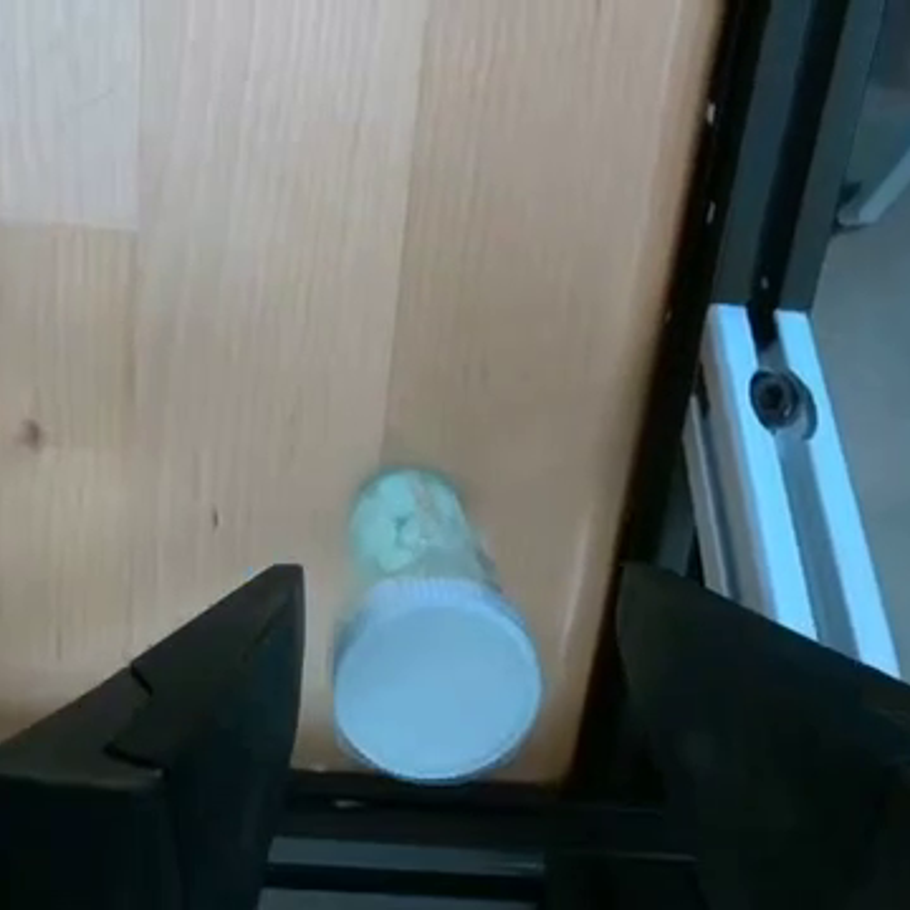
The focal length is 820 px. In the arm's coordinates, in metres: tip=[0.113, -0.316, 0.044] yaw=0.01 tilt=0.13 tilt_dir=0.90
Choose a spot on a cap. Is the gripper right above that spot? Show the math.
Cap: pixel (438, 678)
Spot straight below the gripper: (457, 604)
Gap right in the picture ~ -0.004 m
Gap up in the picture ~ -0.005 m
Picture right, in the arm's axes = (cos(yaw), sin(yaw)) = (cos(0.01), sin(0.01)) = (1.000, 0.010)
Picture up, in the arm's axes = (-sin(yaw), cos(yaw)) = (-0.010, 1.000)
Move = gap right * picture right + gap up * picture up = -0.004 * (1.000, 0.010) + (-0.005) * (-0.010, 1.000) = (-0.004, -0.005) m
Target = tip + move = (0.113, -0.316) + (-0.004, -0.005) = (0.109, -0.321) m
Distance to move = sqrt((-0.004)**2 + (-0.005)**2) = 0.006 m
Lined up (within 0.02 m)? 0.006 < 0.02, so yes
